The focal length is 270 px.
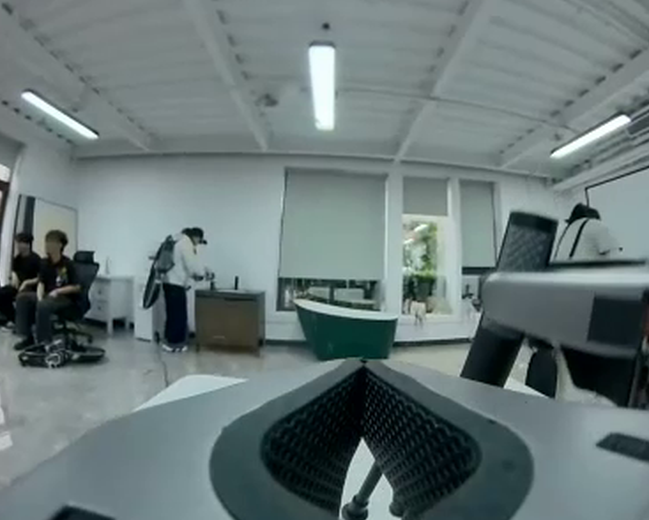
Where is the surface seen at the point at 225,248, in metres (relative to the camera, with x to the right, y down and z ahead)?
(-1.426, -0.150, 3.792)

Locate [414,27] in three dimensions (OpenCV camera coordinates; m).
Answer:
(0.647, -1.770, 1.519)

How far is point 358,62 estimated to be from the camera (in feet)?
6.631

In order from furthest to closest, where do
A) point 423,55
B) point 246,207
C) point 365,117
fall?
point 246,207
point 365,117
point 423,55

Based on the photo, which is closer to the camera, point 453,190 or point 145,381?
point 145,381

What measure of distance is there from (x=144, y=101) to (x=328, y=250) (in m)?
3.118

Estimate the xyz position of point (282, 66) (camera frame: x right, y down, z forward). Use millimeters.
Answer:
(-443, -1795, 2136)

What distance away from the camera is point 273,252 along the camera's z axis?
3.820 meters

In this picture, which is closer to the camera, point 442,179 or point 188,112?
point 188,112

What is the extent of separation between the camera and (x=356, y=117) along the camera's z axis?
2.973 m

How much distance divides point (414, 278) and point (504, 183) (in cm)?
226.7

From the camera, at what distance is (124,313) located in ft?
11.677

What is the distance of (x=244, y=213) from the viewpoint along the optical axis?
3824 mm

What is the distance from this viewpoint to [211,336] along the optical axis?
317.4 cm

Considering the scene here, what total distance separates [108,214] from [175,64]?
9.380 feet

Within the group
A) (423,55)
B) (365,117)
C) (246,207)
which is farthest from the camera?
(246,207)

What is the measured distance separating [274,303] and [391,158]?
2.679 metres

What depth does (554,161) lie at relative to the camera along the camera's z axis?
10.826 ft

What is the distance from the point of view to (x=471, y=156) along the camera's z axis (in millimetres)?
3549

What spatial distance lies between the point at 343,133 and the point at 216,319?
290.2 cm

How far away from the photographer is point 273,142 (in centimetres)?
358.9

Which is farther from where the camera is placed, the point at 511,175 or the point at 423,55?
the point at 511,175

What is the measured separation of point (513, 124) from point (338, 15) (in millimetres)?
2544
